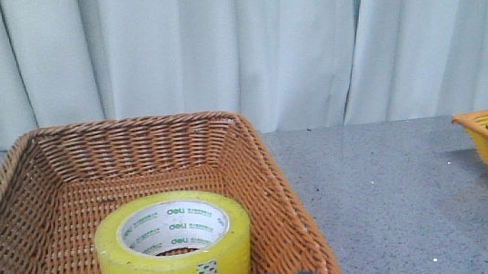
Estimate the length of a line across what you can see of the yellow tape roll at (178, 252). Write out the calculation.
Real size: about 10.3 cm
Edge pixels: (101, 269), (249, 238)
Size in pixels = sqrt((249 - 101)^2 + (269 - 238)^2) = 151 px
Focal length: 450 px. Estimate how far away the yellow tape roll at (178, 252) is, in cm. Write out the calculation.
Depth = focal length * real size / size in pixels = 450 * 10.3 / 151 = 30.7 cm
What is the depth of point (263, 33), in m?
0.599
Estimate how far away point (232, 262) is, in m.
0.309
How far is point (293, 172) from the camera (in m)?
0.551
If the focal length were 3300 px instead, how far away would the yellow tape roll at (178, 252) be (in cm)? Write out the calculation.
Depth = focal length * real size / size in pixels = 3300 * 10.3 / 151 = 225.1 cm
